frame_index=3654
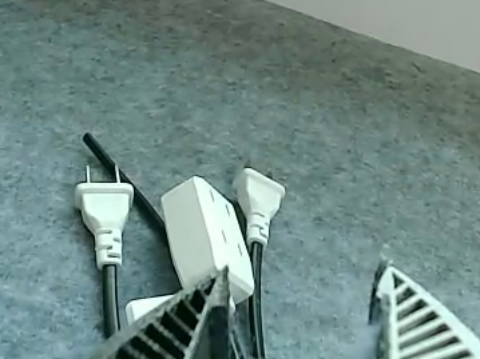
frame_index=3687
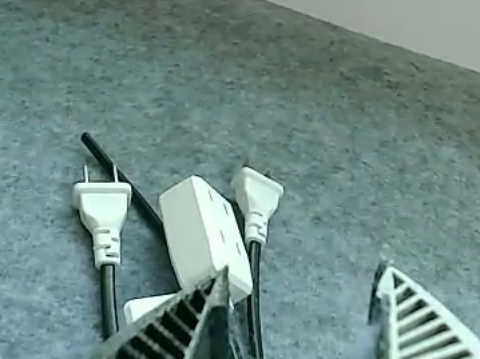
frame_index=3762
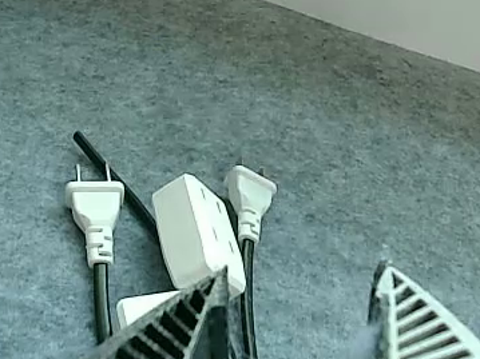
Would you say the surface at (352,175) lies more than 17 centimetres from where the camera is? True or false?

true

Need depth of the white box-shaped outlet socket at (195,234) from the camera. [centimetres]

Close to 22.0 centimetres.

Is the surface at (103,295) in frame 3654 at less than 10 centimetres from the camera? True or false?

false

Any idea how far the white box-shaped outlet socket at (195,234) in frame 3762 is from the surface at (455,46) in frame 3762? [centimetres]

Looks like 29.4 centimetres.

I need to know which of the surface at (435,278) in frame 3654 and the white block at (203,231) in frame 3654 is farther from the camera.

The surface at (435,278) in frame 3654.

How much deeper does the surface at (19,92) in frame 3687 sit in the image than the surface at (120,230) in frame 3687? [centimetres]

Something like 4.9 centimetres.

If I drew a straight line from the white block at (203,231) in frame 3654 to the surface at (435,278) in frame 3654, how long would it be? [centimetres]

About 11.8 centimetres apart.

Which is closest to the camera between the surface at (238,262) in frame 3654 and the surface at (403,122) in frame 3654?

the surface at (238,262) in frame 3654

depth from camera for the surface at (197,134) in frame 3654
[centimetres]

It's roughly 30.7 centimetres from the lens.

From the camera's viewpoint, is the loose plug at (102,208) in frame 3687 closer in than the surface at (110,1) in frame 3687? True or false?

true

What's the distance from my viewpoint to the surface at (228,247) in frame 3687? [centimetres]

22.4 centimetres from the camera.

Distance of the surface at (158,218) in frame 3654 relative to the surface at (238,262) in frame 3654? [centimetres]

It comes to 4.7 centimetres.

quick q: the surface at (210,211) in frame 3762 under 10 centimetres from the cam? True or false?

false

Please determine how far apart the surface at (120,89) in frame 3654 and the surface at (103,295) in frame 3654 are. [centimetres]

The distance is about 13.6 centimetres.

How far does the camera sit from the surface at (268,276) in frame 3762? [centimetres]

24.9 centimetres from the camera.

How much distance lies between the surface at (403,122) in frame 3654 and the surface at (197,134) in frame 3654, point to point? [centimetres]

It comes to 13.5 centimetres.

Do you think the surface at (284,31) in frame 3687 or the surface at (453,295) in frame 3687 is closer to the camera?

Looks like the surface at (453,295) in frame 3687.

